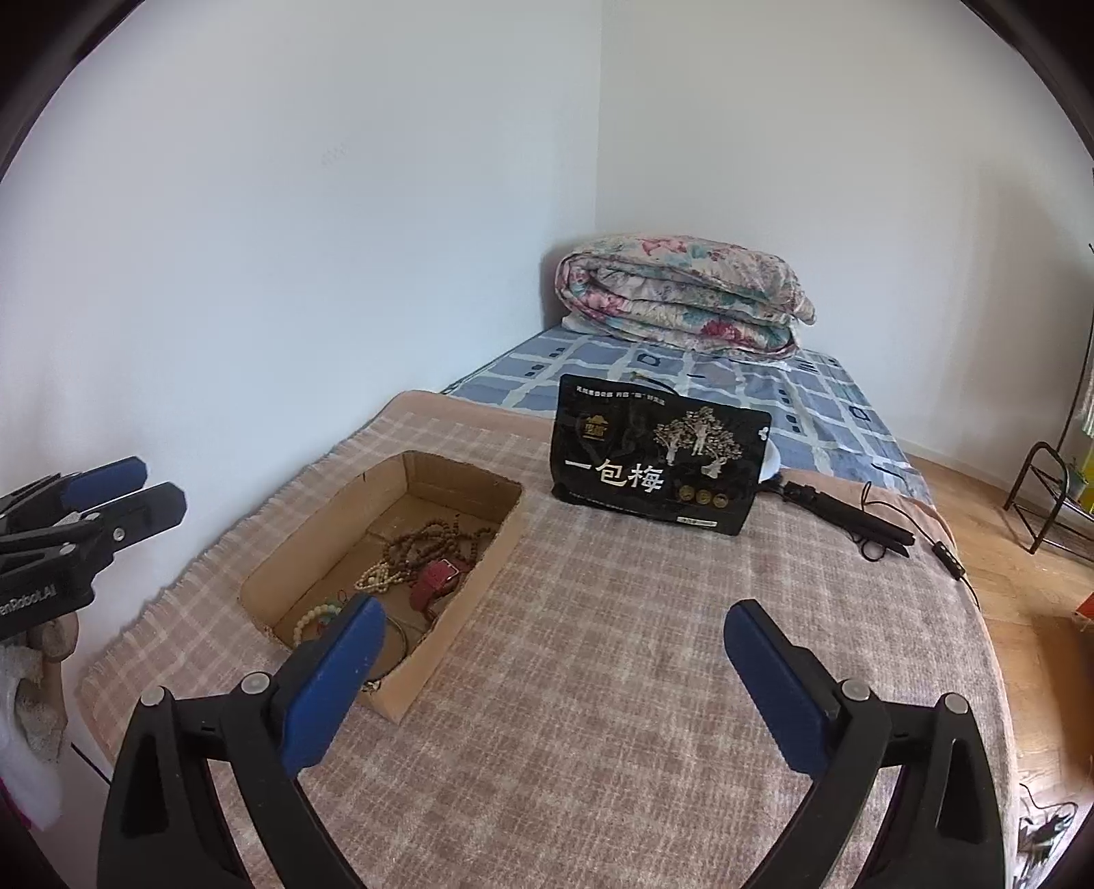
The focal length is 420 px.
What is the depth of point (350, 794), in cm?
20.8
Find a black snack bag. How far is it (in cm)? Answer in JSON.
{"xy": [660, 455], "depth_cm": 45.1}
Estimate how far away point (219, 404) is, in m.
0.382
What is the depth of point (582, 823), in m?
0.207
